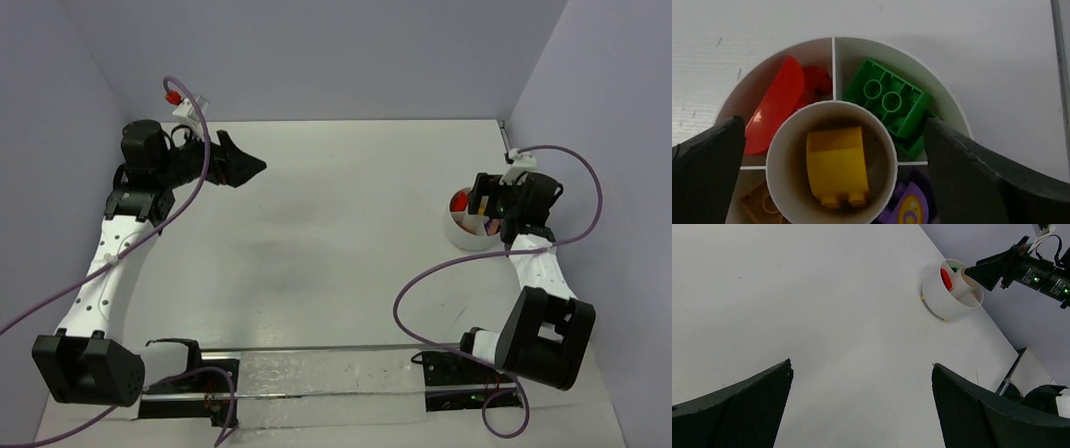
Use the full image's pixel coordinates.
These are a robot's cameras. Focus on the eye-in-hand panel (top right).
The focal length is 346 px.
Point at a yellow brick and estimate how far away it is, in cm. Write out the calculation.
Position in the image: (837, 165)
Edge pixels: (832, 128), (841, 206)
Size in pixels = sqrt((841 - 832)^2 + (206 - 128)^2) = 79 px
Actual size ≈ 4.0 cm
Depth = focal length * actual size / size in pixels = 346 * 4.0 / 79 = 17.5 cm
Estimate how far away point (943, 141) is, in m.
0.126
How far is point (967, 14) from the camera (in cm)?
29.5
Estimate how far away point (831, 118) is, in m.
0.181
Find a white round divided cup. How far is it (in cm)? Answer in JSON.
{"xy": [943, 100], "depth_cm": 19.7}
